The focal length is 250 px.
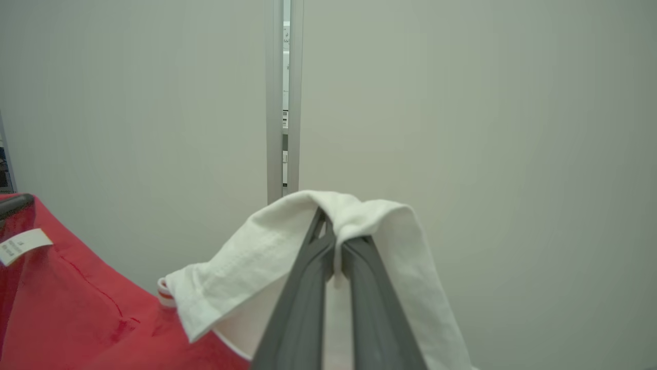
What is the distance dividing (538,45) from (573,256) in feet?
1.530

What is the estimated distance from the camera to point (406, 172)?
58.5 centimetres

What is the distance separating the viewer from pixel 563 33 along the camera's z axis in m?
0.479

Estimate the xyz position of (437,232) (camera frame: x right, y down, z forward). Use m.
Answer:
(0.257, 0.115, 0.597)

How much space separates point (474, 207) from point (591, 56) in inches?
14.77

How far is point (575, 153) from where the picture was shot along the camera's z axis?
1.698 feet

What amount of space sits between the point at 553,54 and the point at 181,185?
930mm

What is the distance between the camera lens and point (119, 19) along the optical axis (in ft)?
2.103

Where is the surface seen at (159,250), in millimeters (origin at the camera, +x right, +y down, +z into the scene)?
(-521, 203, 766)

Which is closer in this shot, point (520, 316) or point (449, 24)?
point (449, 24)

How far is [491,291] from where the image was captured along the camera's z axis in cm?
60.2

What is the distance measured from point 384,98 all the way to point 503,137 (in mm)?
267

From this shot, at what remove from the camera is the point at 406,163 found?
581mm

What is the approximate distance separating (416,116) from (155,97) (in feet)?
2.215

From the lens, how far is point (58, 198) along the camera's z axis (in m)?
0.808

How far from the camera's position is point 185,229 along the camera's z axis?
0.733 metres

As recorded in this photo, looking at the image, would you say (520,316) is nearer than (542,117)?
No

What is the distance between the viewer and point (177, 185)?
2.324 feet

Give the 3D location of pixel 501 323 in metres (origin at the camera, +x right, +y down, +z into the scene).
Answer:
(0.428, 0.345, 0.613)

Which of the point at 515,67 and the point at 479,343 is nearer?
the point at 515,67

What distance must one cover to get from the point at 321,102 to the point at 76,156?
31.27 inches
